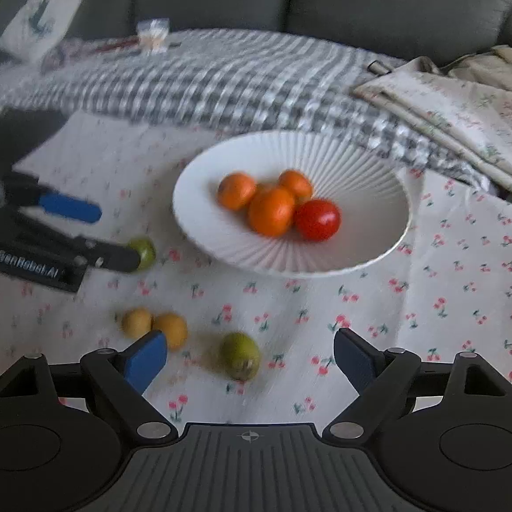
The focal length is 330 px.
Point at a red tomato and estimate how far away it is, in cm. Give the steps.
Location: (317, 218)
Edge pixels: (294, 220), (340, 220)
Size in the image = 340 - 294 = 46 px
True size ~ 3.8 cm
Distance from the camera = focal length * true size / size in the image = 330 * 3.8 / 46 = 27.3 cm
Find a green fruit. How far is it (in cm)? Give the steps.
Location: (239, 353)
Edge pixels: (219, 352), (260, 360)
Size in the image = sqrt((260 - 219)**2 + (360 - 352)**2) = 42 px
True size ~ 2.7 cm
Distance from the camera = focal length * true size / size in the image = 330 * 2.7 / 42 = 21.2 cm
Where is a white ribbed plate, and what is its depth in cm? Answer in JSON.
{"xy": [344, 173], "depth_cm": 32.7}
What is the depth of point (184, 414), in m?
0.191
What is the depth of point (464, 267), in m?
0.261
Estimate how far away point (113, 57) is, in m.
0.696
